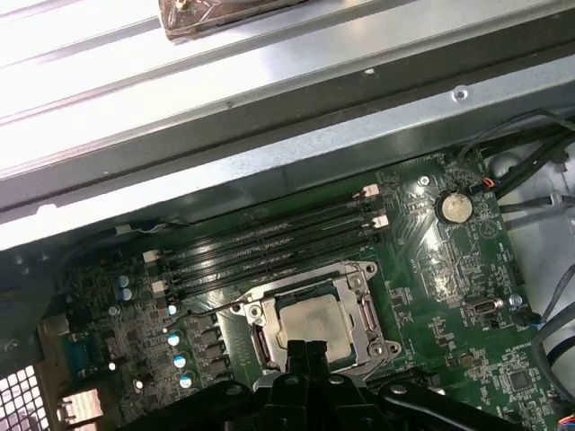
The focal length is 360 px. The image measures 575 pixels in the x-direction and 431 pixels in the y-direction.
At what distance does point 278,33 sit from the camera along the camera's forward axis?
274mm

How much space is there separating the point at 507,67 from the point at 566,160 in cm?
21.0

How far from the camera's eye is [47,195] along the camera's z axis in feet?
0.31

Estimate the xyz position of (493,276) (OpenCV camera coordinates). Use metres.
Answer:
(0.140, 0.038, 0.238)

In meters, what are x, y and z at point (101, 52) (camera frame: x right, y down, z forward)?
(-0.143, -0.130, 0.275)

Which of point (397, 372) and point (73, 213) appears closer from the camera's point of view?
point (73, 213)

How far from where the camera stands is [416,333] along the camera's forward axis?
0.780 ft

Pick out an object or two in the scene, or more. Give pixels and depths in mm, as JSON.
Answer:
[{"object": "cpu", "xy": [314, 325], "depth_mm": 231}]

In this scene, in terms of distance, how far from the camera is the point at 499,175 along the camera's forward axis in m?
0.25

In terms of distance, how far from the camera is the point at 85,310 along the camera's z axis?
24.1 cm

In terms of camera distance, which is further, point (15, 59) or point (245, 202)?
point (15, 59)

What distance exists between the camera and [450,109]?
9.5cm

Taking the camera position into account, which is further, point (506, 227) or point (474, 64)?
point (506, 227)

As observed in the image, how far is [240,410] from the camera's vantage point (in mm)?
107

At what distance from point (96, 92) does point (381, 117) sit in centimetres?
25.8

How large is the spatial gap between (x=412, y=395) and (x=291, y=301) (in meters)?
0.14

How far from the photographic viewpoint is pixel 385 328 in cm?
23.8
